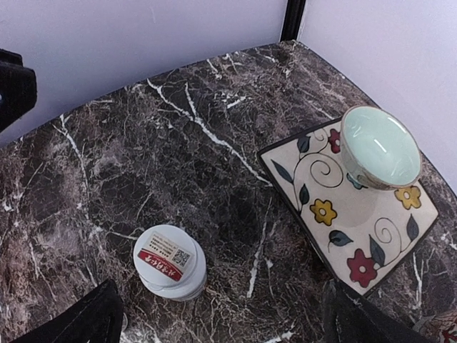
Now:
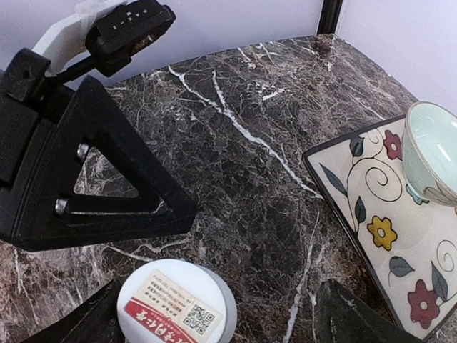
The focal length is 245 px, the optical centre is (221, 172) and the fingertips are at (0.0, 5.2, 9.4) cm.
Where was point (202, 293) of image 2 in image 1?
[182, 243]
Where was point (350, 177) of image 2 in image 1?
[296, 169]
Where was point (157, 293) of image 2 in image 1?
[156, 244]
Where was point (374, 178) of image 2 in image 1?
[318, 169]
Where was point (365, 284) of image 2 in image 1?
[310, 251]
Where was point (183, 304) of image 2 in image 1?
[172, 250]
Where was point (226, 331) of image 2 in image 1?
[197, 268]
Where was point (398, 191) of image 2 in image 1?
[339, 179]
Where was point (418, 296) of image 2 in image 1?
[356, 261]
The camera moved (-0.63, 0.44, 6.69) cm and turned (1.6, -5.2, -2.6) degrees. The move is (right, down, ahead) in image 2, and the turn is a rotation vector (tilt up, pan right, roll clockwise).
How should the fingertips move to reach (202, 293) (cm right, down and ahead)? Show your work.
In image 1: (182, 243)
Lens distortion: too large to triangulate
Estimated depth ≈ 7.8 cm
Right of the camera ≈ -0.7 cm
Down from the camera ≈ 4.2 cm
Offset = (right, down, depth) - fingertips = (-0.7, 4.2, 7.8) - (0.0, 5.2, 9.4) = (-0.7, -1.0, -1.6) cm
Is that point where the fingertips would close? maybe
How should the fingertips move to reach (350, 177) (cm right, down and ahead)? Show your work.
In image 1: (296, 169)
Lens distortion: too large to triangulate
Estimated depth ≈ 21.4 cm
Right of the camera ≈ 12.4 cm
Down from the camera ≈ 0.5 cm
Offset = (right, down, depth) - fingertips = (12.4, 0.5, 21.4) - (0.0, 5.2, 9.4) = (12.4, -4.7, 12.0) cm
Is that point where the fingertips would close? no
